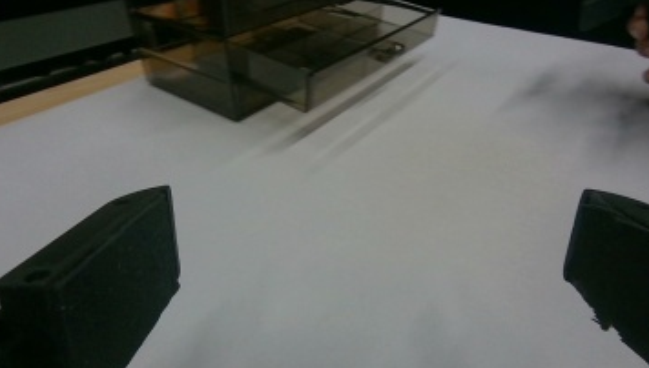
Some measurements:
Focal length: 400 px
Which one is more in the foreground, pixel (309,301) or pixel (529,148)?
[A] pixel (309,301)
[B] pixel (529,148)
A
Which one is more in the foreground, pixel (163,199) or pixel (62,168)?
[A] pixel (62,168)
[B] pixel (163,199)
B
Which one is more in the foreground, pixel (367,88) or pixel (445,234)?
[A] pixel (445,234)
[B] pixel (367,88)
A
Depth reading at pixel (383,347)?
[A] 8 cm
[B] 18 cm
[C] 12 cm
B
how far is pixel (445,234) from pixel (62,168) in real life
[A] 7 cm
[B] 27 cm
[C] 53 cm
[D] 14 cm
B
